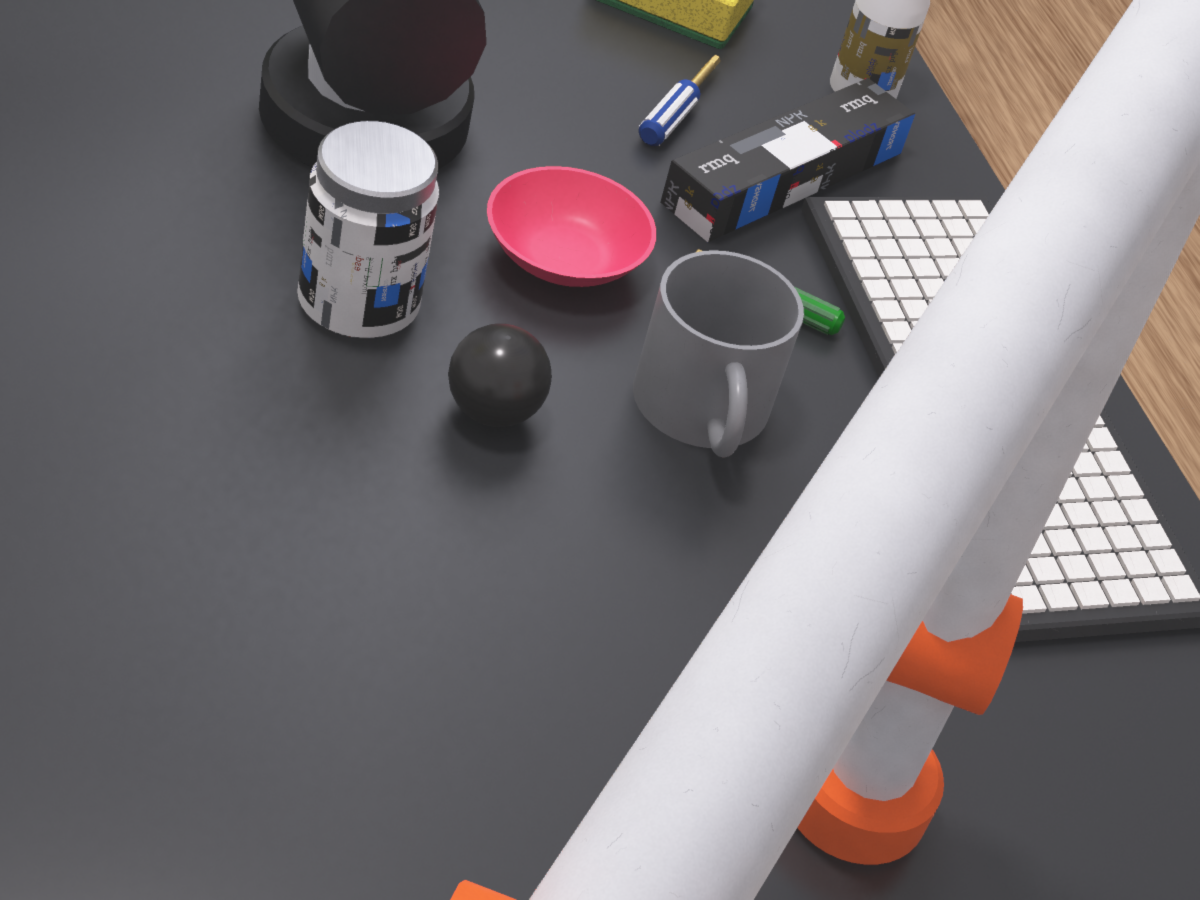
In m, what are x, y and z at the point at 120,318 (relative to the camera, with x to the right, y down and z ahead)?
(-0.267, -0.073, 1.117)

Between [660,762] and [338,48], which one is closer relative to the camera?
[660,762]

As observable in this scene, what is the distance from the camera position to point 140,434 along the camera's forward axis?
1059 millimetres

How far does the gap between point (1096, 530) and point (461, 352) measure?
36.7cm

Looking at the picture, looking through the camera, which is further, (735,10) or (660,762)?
(735,10)

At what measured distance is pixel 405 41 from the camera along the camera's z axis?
1.180 metres

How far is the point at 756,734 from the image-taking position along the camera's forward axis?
0.453 m

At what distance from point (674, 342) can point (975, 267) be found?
0.562m

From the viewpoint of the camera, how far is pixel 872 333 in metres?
1.209

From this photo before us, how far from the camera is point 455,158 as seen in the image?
127.4 cm

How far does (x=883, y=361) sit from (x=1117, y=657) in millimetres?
228

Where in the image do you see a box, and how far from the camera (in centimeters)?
(785, 159), 127.9 centimeters

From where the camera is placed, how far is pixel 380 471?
1073 mm

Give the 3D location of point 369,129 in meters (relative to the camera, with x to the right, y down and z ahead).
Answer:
(-0.127, -0.176, 1.102)

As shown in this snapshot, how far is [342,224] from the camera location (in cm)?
107.9

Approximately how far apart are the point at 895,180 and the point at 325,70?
0.400 metres

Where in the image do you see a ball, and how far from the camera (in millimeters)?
[500,375], 1072 millimeters

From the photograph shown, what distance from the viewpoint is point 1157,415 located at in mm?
2481

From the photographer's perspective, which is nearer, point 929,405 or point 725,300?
point 929,405
